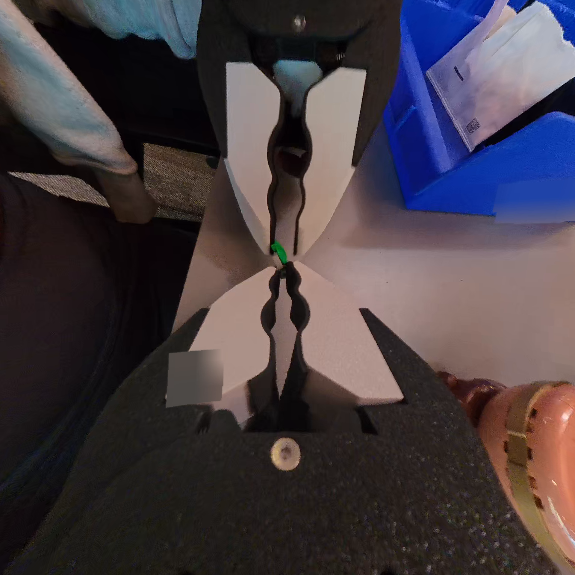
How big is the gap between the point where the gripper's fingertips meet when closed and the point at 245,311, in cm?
5.6

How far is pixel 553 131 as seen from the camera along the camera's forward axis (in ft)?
0.415

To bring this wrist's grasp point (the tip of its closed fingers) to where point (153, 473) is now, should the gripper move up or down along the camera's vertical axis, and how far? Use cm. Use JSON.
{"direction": "down", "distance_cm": 4.6}

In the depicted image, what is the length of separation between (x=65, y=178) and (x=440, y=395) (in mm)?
1126

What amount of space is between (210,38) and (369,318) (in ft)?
0.469

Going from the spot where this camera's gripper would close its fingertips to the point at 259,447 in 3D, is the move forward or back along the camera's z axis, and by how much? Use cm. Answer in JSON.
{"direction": "back", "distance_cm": 9.3}

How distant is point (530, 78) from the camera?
0.214m

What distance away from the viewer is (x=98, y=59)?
20.5cm

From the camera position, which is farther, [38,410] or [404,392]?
[38,410]

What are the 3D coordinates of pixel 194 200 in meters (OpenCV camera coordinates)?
(-0.352, -0.330, 0.912)

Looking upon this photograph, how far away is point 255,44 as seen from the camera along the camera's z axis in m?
0.115

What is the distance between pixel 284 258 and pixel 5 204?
20.3cm

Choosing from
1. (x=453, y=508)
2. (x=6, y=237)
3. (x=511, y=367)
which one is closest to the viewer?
(x=453, y=508)

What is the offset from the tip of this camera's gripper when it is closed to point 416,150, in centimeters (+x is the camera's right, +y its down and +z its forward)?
(10.0, -9.4, 4.1)

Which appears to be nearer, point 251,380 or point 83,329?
point 251,380

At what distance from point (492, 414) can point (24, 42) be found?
33.7 centimetres

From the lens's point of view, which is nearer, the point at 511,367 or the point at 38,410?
the point at 38,410

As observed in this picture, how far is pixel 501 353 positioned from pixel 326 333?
21.1cm

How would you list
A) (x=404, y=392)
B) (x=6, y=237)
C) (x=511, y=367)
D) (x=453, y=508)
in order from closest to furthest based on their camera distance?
(x=453, y=508)
(x=404, y=392)
(x=6, y=237)
(x=511, y=367)

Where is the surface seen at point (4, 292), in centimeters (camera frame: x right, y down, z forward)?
(-17.5, 0.3, 14.9)

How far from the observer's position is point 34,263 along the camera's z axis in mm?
166

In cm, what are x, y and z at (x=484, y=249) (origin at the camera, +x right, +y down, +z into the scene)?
(19.1, -3.7, 23.3)

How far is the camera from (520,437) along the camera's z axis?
11.3cm

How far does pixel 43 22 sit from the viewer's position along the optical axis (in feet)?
0.608

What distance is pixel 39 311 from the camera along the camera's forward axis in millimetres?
162

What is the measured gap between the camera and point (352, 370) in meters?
0.071

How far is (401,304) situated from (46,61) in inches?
11.18
